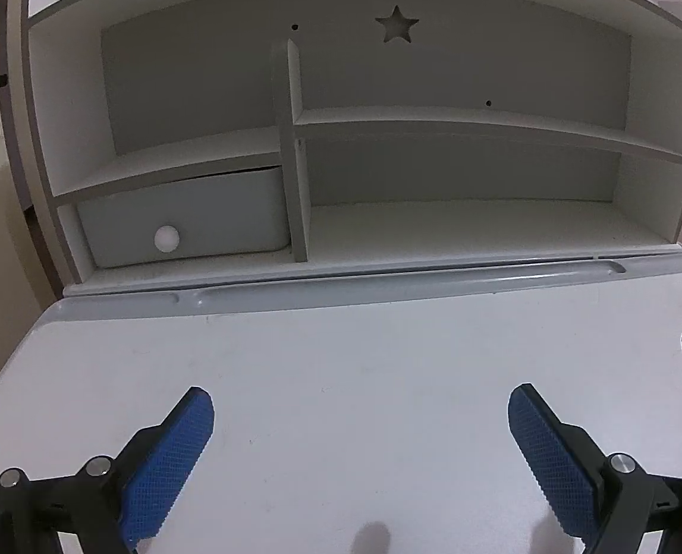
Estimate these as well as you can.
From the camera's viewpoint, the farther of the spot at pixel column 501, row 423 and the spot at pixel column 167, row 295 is the spot at pixel column 167, row 295.
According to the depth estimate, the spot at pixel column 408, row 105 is 39.2 centimetres from the camera.
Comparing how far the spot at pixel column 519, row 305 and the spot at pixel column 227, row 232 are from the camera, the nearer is the spot at pixel column 519, row 305.
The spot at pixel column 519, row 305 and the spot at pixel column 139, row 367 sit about 29.1 centimetres from each other.
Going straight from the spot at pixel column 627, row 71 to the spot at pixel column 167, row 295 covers 65.7 centimetres.
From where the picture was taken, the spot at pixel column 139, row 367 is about 23.1 centimetres away.
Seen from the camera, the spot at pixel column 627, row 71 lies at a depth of 34.6 centimetres.
